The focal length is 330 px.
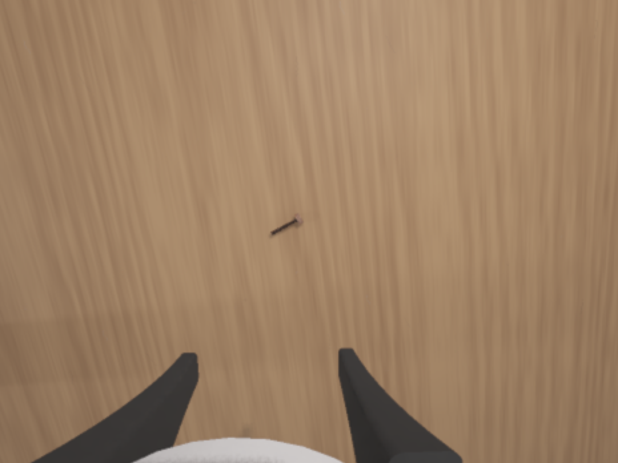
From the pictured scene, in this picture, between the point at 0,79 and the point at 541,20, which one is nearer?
the point at 0,79

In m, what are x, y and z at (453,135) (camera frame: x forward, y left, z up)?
(0.286, -0.122, 0.082)

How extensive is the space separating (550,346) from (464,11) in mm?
319

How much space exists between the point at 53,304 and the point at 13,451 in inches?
6.55

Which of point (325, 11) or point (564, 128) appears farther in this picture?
point (564, 128)

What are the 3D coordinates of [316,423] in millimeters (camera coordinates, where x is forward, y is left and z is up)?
(334, -6, -195)

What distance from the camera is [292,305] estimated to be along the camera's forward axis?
12.06 inches

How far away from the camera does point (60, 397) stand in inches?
12.11

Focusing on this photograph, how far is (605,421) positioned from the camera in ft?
1.173

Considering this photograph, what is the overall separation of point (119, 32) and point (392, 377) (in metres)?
0.385

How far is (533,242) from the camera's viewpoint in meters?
0.311

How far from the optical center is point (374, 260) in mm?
303

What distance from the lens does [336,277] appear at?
304 millimetres

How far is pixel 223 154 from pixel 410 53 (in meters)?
0.174

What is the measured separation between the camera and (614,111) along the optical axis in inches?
11.51

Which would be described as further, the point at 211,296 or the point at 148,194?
the point at 211,296

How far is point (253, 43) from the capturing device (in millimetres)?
260

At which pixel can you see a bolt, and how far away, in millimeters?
(284, 226), 285 millimeters
